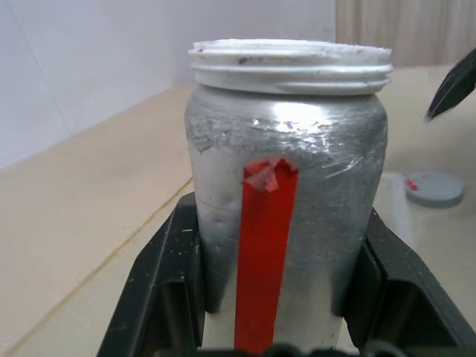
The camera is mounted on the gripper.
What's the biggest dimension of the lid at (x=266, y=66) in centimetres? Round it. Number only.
4
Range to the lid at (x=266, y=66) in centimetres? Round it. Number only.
5
